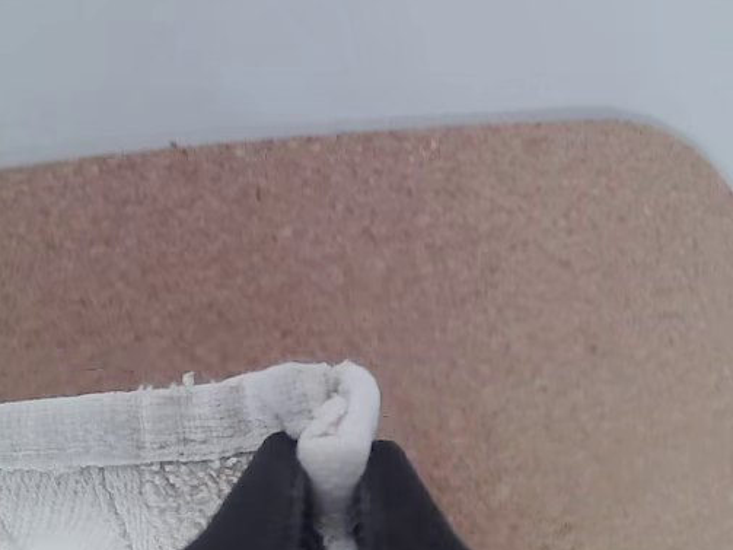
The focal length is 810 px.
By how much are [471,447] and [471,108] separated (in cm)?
8.3

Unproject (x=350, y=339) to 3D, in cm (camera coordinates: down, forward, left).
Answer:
(1.5, 18.8, 0.4)

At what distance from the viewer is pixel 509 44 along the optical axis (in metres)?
0.197

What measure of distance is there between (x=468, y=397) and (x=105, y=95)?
4.66 inches

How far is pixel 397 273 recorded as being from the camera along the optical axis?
190mm

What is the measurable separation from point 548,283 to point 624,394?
0.034 m

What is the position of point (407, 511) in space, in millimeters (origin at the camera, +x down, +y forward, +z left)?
(21, 70, -4)

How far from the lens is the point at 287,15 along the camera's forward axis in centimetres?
19.6

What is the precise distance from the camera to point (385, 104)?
194mm

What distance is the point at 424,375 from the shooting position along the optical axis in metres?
0.188

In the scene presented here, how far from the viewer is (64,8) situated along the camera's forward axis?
0.642 ft

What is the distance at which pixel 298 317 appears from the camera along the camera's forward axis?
0.618 ft

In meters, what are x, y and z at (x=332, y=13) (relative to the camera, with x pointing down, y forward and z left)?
(-0.067, 0.196, 0.008)

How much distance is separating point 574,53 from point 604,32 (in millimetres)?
11

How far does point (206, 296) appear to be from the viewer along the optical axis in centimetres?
18.8

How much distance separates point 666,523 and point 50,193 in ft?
0.592

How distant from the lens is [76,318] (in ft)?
0.614

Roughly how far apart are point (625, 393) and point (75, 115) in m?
0.157
